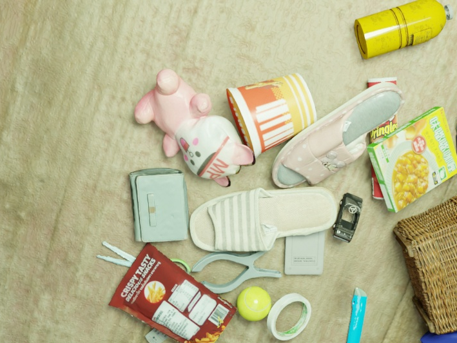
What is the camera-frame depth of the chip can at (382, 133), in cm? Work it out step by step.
Opposite edges: (380, 78), (382, 199)
Actual span across the line of sight ~ 22.1 cm
Span in pixels = sqrt((382 - 380)**2 + (199 - 78)**2) = 121 px
Focal length ~ 590 px
Depth = focal length * actual span / span in pixels = 590 * 22.1 / 121 = 107.8 cm
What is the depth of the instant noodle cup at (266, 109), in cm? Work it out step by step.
Opposite edges: (235, 124), (312, 99)
Actual span across the line of sight ~ 13.9 cm
Span in pixels = sqrt((312 - 235)**2 + (124 - 99)**2) = 81 px
Depth = focal length * actual span / span in pixels = 590 * 13.9 / 81 = 101.2 cm
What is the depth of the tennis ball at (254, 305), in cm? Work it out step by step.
Opposite edges: (236, 303), (271, 303)
Actual span across the line of sight ~ 6.7 cm
Span in pixels = 271 - 236 = 35 px
Depth = focal length * actual span / span in pixels = 590 * 6.7 / 35 = 112.9 cm
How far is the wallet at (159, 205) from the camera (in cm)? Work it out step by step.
Opposite edges: (159, 168), (159, 242)
Actual span across the line of sight ~ 13.3 cm
Span in pixels = 242 - 168 = 74 px
Depth = focal length * actual span / span in pixels = 590 * 13.3 / 74 = 106.0 cm
